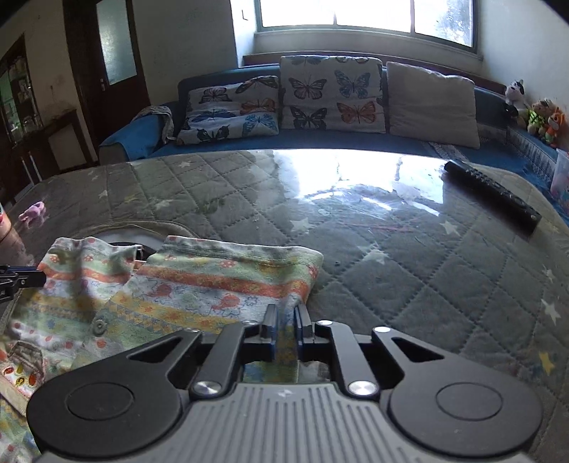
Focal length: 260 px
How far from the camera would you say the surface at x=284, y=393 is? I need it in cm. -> The depth is 5.4 centimetres.
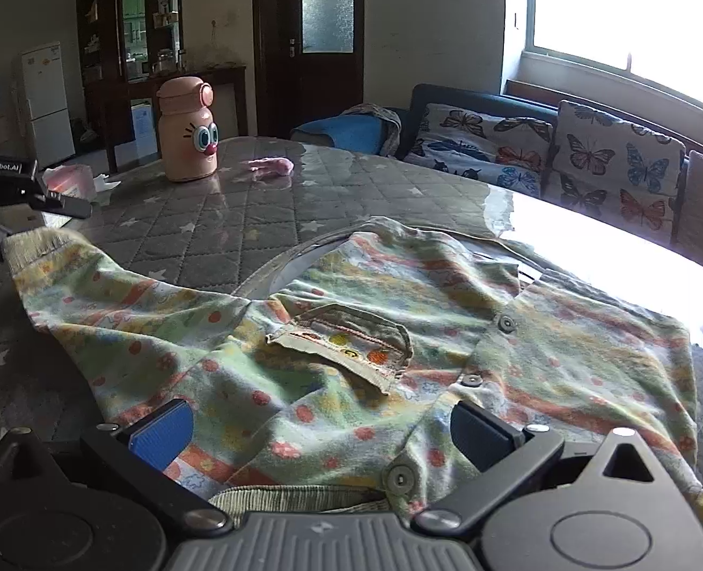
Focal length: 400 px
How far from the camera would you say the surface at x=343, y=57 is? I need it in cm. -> The depth is 225.9 centimetres.
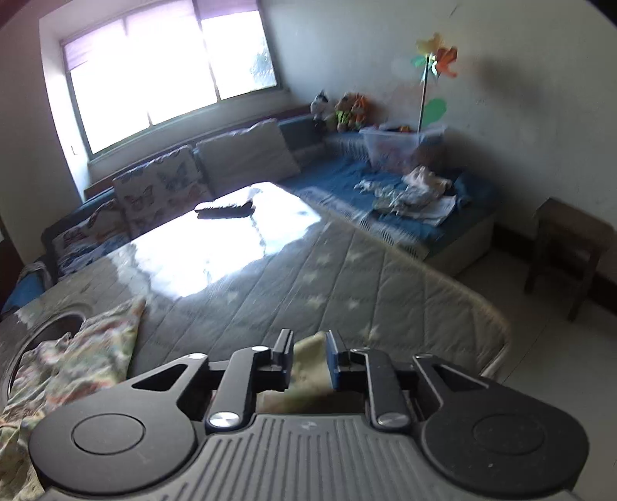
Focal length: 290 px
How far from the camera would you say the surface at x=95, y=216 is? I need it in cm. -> The depth is 150.9 centimetres.
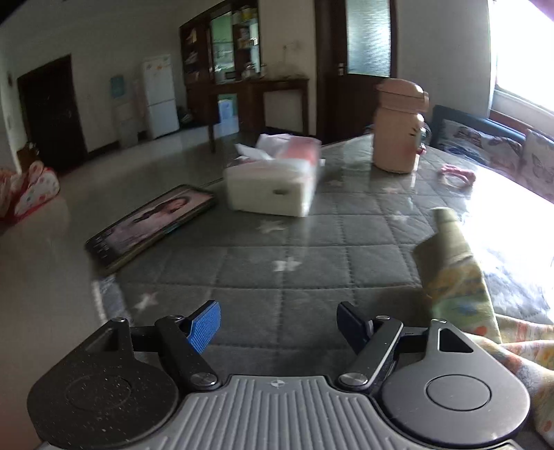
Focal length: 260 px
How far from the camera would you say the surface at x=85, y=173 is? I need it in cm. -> The depth is 294.1 centimetres.
